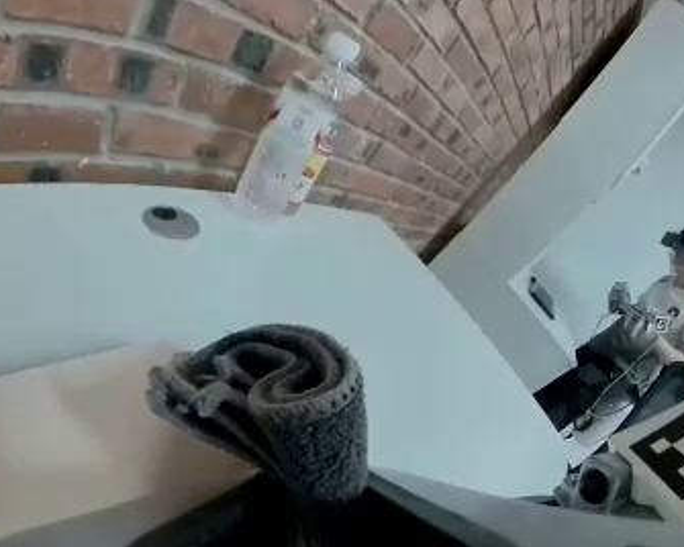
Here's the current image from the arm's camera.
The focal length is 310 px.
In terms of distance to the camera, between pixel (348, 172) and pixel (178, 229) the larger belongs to pixel (348, 172).
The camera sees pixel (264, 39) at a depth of 0.30 m.
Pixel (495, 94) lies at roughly 0.67 m from the camera.
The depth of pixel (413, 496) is 0.07 m.
